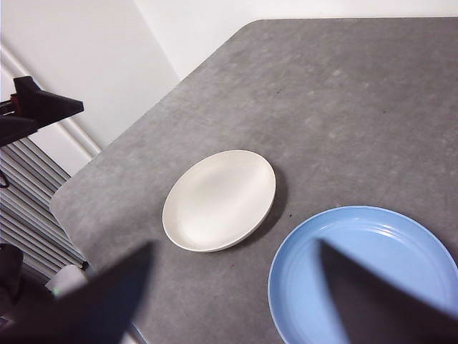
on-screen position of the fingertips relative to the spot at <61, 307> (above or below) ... above
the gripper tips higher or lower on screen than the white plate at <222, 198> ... lower
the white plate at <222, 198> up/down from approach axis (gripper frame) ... down 17 centimetres
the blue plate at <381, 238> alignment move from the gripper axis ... right 18 centimetres, then down 15 centimetres
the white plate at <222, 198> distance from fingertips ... 42 centimetres
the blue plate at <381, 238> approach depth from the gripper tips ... 23 centimetres
